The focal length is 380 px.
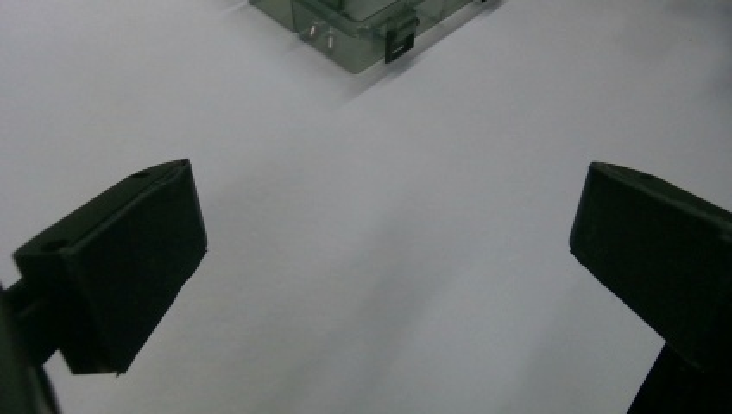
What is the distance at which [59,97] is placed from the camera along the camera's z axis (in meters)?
0.236

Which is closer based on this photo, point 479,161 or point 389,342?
point 389,342

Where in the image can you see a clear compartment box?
(363,30)

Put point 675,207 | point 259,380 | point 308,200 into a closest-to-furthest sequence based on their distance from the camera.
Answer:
point 675,207, point 259,380, point 308,200

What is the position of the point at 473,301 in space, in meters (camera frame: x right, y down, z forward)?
(0.052, 0.045, 0.178)

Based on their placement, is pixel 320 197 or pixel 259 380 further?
pixel 320 197

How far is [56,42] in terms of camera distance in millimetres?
264

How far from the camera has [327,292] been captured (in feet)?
0.579

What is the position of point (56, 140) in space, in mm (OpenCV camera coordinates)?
(-181, -39, 217)

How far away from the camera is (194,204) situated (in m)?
0.086

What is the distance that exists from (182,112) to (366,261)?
152mm

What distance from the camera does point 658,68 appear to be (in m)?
0.281

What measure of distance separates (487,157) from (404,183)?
5.6cm

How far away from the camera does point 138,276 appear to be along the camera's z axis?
2.66 inches

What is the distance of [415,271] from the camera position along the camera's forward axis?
0.184 m

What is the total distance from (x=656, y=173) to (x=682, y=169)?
1.8 cm

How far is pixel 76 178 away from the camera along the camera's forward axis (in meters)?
0.204

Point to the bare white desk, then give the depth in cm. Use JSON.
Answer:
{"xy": [415, 285], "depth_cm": 18.0}

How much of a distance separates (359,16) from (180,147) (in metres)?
0.166
